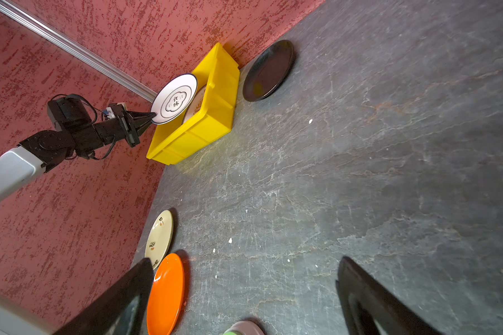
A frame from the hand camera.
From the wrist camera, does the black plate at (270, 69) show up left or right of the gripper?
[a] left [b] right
[b] right
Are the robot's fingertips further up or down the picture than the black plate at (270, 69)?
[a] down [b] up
[a] down
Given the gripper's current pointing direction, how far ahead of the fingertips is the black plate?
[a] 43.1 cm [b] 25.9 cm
[a] 43.1 cm
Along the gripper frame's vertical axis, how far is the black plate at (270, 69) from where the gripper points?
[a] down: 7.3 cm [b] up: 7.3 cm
[b] up: 7.3 cm
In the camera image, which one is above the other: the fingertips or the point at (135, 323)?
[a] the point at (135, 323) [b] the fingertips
[b] the fingertips
